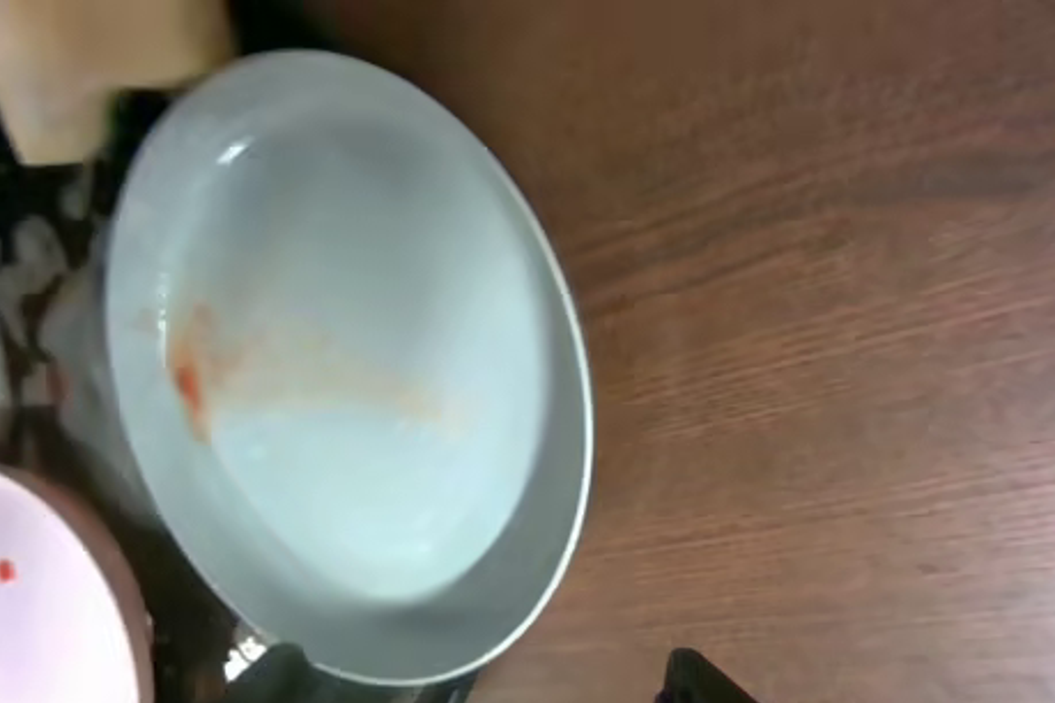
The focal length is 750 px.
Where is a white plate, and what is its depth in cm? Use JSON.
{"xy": [352, 377], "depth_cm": 25.3}
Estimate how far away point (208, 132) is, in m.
0.235
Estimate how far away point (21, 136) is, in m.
0.248
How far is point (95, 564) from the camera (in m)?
0.298
